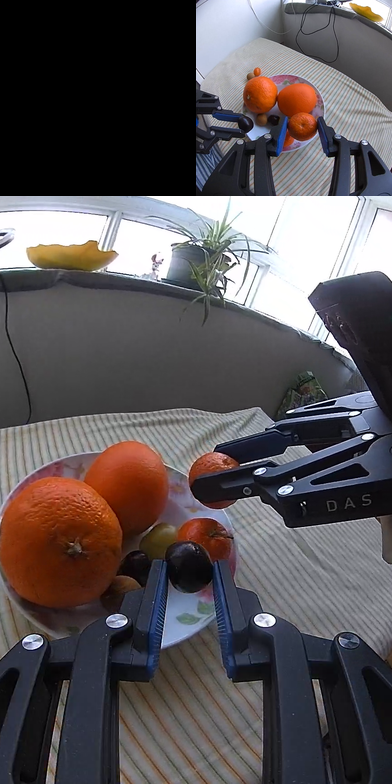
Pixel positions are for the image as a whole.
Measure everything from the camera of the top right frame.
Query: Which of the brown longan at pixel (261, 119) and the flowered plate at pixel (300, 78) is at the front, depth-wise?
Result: brown longan
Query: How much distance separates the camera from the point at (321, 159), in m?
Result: 0.159
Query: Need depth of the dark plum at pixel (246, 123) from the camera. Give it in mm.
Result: 117
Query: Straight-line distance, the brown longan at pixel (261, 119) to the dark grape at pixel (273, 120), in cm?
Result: 2.6
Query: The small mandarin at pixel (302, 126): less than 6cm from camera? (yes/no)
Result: No.
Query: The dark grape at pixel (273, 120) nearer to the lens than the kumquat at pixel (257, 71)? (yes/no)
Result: Yes.
